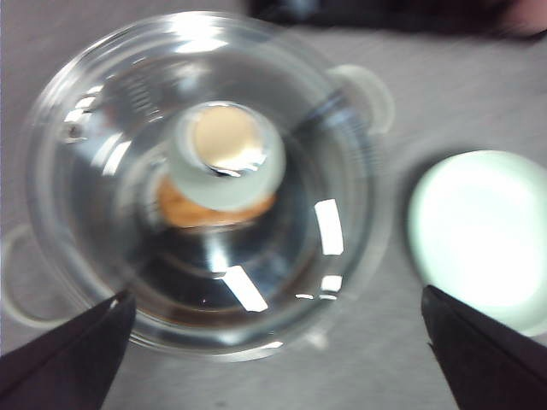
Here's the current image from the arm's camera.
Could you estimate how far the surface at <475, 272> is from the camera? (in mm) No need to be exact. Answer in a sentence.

The distance between the lens and the surface at <475, 272> is 434 mm.

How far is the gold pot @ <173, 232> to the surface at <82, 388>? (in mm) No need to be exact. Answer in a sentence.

I don't see any gold pot in this image.

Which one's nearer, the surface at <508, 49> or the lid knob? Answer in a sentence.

Of the surface at <508, 49> and the lid knob, the camera is closer to the lid knob.

